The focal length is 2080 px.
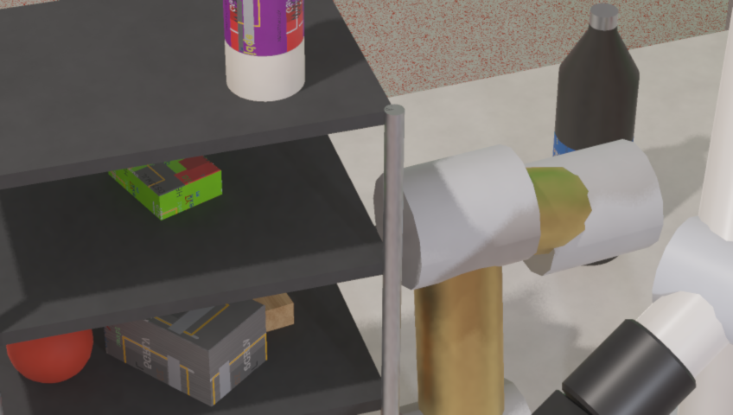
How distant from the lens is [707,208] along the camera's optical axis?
5.142 feet

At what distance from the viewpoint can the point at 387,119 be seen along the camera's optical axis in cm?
155.9

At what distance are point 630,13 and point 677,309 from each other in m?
2.733

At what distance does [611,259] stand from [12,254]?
910 mm

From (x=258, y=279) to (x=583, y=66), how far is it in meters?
0.708

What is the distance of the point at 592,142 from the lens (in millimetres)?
2261

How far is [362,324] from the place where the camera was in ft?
7.469

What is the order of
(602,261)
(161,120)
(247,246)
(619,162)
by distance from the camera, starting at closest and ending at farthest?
(161,120), (247,246), (619,162), (602,261)

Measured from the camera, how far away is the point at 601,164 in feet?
6.025

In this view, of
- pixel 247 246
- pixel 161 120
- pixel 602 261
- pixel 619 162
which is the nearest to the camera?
pixel 161 120

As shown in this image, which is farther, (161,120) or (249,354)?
(249,354)

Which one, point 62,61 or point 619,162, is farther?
point 619,162

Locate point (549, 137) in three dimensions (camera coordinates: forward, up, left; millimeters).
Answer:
(2569, 87, -226)

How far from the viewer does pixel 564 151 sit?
2.288 m

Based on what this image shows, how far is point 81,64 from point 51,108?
63 millimetres

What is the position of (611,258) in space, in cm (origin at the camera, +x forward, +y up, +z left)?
(236.7, -5.9, -27.9)

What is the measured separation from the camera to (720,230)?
1.551m

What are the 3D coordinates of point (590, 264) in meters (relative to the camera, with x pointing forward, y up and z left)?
(2.360, -0.064, -0.255)

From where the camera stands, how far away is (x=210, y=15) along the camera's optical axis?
1669mm

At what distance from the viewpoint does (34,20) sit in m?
1.662

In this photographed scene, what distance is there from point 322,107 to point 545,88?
1.127 meters

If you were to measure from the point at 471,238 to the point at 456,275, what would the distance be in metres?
0.043

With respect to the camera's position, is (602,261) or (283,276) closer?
(283,276)
